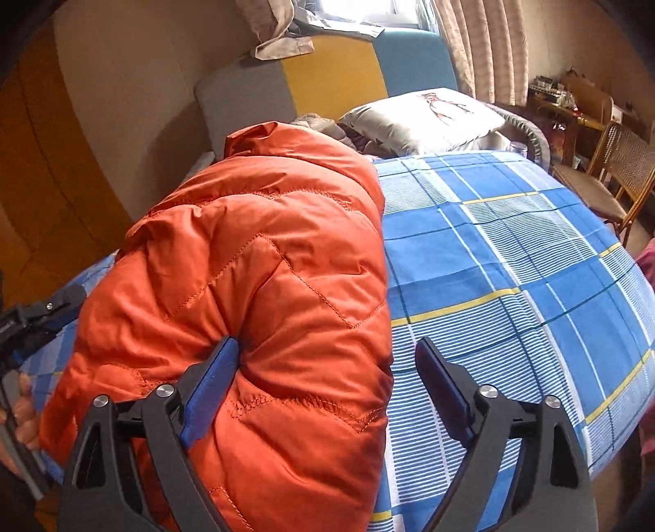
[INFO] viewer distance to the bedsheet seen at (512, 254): 23.6 centimeters
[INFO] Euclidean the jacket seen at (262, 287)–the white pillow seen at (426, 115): 73.9 centimeters
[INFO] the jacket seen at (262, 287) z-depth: 12.0 centimeters
